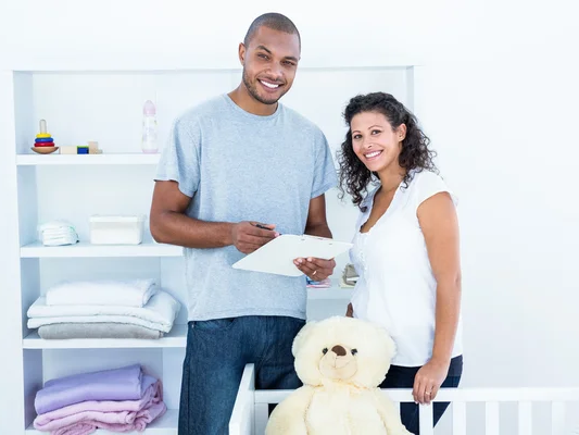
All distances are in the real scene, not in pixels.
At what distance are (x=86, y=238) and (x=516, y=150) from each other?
150 centimetres

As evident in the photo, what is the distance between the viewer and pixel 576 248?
2697mm

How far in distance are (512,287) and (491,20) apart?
3.02 feet

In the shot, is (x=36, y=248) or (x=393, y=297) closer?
(x=393, y=297)

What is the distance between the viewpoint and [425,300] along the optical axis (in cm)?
167

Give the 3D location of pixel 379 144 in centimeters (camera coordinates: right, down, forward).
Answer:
(20, -16, 175)

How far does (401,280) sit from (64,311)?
123 centimetres

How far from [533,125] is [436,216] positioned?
1.20 m

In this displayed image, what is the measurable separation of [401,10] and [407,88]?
32cm

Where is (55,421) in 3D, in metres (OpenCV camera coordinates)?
(-0.73, 0.64, 2.46)

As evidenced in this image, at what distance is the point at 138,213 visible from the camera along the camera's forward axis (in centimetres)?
267

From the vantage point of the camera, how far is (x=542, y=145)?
267 centimetres

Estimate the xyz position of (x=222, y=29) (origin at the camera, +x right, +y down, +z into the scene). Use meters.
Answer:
(-0.23, -0.63, 2.61)

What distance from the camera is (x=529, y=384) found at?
2747mm

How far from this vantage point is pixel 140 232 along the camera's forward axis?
2.51 metres

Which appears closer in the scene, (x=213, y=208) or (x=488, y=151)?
(x=213, y=208)

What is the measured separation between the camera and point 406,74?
250 cm

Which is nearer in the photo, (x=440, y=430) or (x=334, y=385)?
(x=334, y=385)

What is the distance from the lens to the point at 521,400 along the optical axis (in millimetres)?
1634

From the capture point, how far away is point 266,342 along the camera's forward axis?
69.8 inches

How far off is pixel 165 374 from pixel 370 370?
4.38 feet
